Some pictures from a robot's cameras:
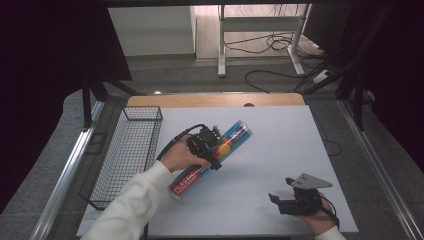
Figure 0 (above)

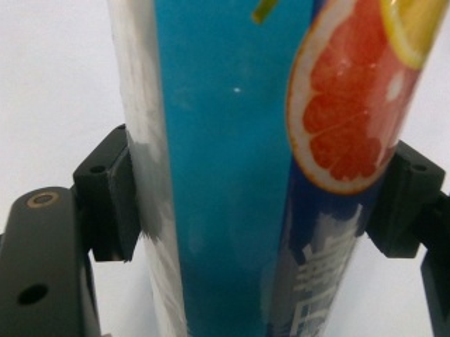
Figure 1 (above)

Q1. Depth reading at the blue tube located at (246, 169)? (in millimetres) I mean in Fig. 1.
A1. 59 millimetres.

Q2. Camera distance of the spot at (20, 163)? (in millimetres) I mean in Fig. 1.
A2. 171 millimetres.

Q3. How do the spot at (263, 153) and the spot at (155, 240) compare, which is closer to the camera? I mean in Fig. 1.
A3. The spot at (263, 153).

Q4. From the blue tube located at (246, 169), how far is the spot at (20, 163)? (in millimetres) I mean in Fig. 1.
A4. 164 millimetres.

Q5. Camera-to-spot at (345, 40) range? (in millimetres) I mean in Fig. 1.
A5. 48 millimetres.

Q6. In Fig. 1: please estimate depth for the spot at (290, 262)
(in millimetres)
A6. 71 millimetres.

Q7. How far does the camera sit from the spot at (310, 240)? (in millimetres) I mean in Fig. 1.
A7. 69 millimetres.

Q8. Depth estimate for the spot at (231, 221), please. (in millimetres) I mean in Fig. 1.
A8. 65 millimetres.

